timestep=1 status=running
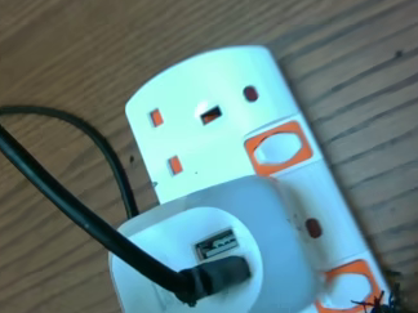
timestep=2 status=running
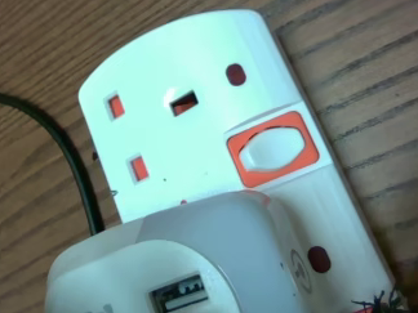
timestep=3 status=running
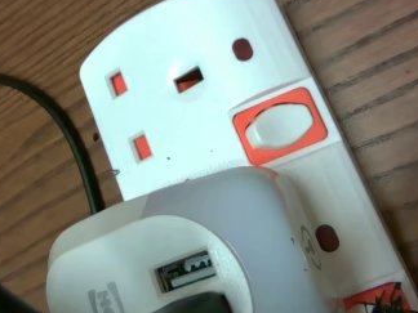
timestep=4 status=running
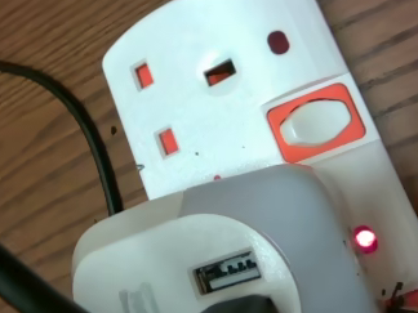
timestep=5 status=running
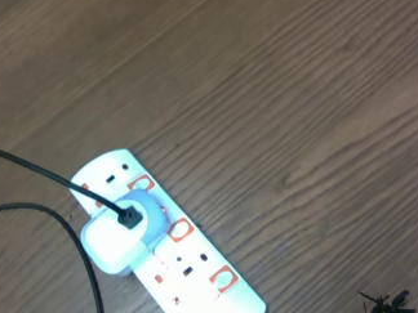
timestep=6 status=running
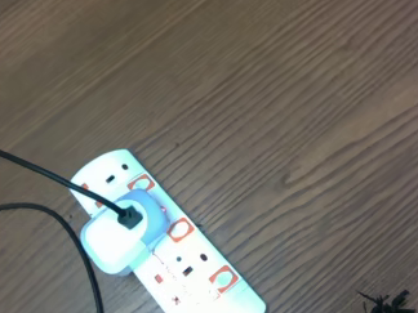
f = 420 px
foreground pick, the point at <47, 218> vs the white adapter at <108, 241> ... white adapter at <108, 241>
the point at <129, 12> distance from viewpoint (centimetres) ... 47.3
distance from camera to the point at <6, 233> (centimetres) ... 38.9
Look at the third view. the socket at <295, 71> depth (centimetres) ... 11.7
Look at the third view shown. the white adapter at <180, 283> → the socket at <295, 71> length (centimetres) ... 6.5
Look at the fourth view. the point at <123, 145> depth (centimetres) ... 15.9
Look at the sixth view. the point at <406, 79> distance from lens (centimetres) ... 41.1
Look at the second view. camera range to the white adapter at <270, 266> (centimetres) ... 8.2
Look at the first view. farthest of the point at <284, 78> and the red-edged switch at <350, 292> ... point at <284, 78>
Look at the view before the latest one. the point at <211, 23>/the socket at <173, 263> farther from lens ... point at <211, 23>
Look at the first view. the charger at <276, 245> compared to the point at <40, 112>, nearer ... charger at <276, 245>
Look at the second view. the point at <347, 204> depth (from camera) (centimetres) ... 11.3
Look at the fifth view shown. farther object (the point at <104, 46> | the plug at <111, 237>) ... point at <104, 46>
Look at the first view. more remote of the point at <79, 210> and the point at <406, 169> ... point at <406, 169>
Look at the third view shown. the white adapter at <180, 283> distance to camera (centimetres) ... 8.5
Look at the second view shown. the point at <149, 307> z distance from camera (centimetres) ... 8.9
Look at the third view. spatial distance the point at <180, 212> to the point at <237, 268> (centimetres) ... 1.6
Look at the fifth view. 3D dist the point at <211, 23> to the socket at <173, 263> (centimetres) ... 25.9
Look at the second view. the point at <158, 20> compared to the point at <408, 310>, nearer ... point at <408, 310>
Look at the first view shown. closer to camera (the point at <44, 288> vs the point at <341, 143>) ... point at <341, 143>
